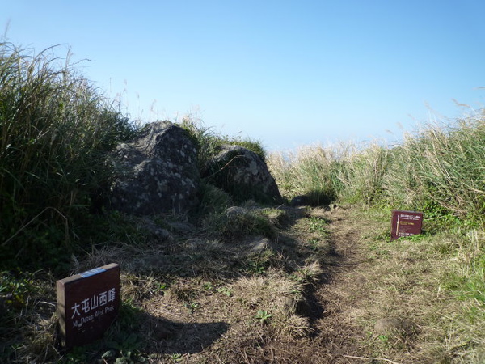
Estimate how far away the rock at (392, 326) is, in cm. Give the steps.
Edges: (373, 327), (415, 325)
Physical span ≈ 33.0 cm
Span in the image = √((415 - 373)² + (327 - 325)²) = 42 px
Focal length ≈ 350 px
Distance from the camera = focal length × physical span / span in the image = 350 × 33.0 / 42 = 275.0 cm
